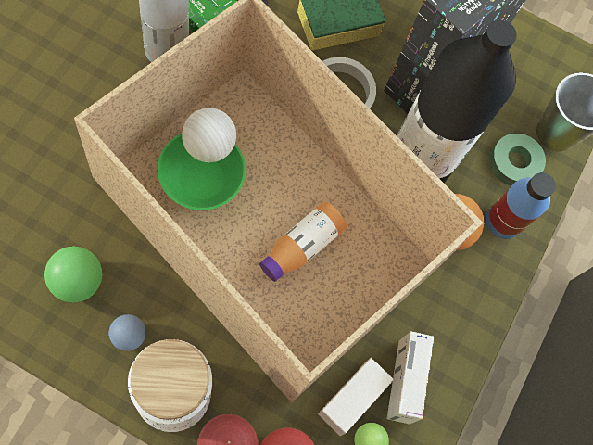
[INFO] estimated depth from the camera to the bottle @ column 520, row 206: 99 cm.
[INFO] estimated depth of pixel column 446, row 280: 105 cm.
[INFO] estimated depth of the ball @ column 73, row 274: 93 cm.
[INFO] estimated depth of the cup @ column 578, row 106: 111 cm.
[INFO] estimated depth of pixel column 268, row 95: 110 cm.
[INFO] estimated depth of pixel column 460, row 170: 110 cm.
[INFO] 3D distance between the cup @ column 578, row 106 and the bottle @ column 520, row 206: 22 cm.
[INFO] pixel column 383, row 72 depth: 114 cm.
